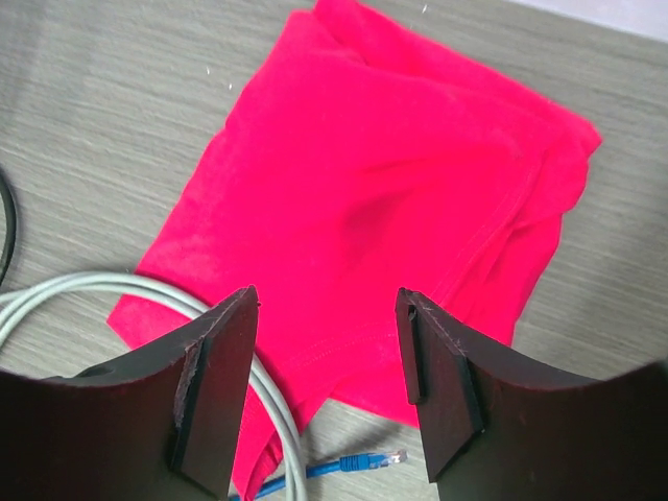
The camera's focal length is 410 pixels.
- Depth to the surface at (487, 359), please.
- Roughly 8.3 cm.
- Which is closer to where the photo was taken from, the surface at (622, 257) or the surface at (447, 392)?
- The surface at (447, 392).
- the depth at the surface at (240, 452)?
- Roughly 26.8 cm.
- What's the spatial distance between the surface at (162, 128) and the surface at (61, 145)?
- Roughly 8.3 cm.
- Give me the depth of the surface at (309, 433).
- Roughly 27.7 cm.
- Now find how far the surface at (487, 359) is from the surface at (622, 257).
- Roughly 23.0 cm.
